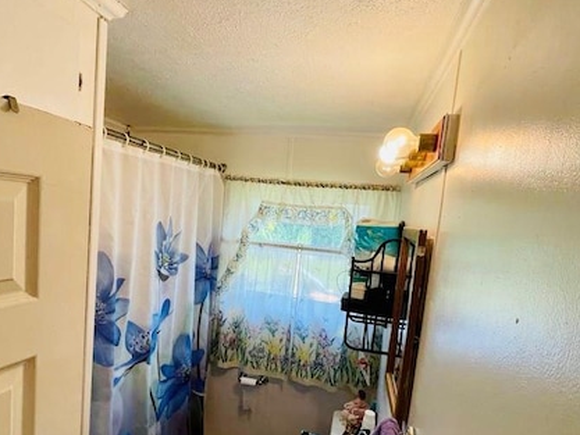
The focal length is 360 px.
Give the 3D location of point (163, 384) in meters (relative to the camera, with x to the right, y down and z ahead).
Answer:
(-0.64, 0.85, 1.71)

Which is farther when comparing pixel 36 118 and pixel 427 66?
pixel 427 66

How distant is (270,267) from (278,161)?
25.0 inches

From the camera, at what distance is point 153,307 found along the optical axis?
5.13 feet

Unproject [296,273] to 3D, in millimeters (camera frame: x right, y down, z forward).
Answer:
(26, 336, 2134)

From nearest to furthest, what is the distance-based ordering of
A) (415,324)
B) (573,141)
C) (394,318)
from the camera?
(573,141), (415,324), (394,318)

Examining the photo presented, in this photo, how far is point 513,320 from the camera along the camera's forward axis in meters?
0.50

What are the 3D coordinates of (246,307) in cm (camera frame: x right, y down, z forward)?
(-28, 57, 219)

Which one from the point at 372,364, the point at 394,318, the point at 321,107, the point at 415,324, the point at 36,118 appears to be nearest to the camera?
the point at 36,118

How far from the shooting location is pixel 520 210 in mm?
532

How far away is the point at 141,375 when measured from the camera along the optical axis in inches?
59.6

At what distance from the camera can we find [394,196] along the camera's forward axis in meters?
2.09

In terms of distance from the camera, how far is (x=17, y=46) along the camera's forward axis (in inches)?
26.4

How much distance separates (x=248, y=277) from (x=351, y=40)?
1471mm

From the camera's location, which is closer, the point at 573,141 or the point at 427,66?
the point at 573,141

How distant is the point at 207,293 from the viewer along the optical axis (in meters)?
2.13

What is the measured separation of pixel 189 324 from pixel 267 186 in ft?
3.02

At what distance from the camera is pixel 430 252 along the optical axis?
1.05m

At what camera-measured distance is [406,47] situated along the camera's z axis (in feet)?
3.61

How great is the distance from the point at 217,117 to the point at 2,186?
1.43 meters

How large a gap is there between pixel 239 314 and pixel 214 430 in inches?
32.4

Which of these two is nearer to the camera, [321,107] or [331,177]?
[321,107]

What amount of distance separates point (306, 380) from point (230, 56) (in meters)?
1.78
